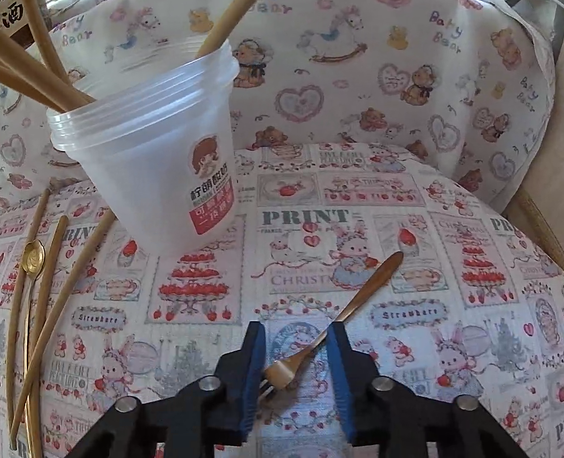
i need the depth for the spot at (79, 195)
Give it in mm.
208
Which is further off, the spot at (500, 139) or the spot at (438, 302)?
spot at (500, 139)
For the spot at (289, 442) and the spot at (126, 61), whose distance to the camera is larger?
spot at (126, 61)
